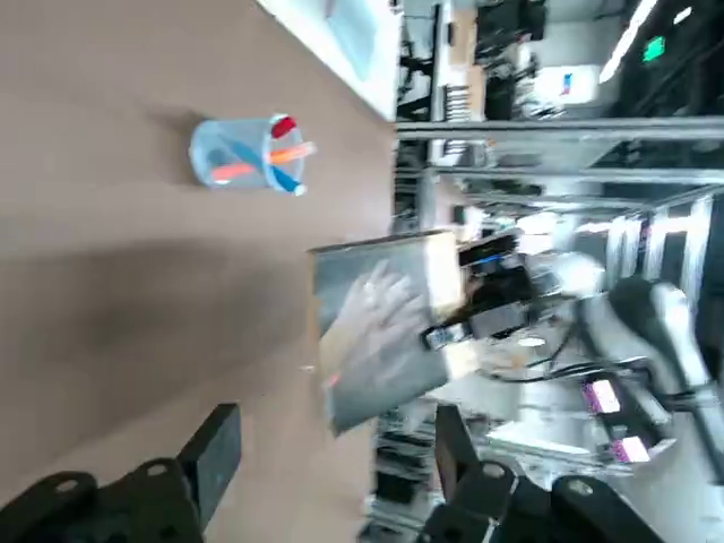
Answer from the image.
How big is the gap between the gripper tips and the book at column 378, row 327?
28.5 centimetres
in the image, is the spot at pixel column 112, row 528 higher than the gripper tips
no
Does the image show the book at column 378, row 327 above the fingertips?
yes
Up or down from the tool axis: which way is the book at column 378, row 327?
down
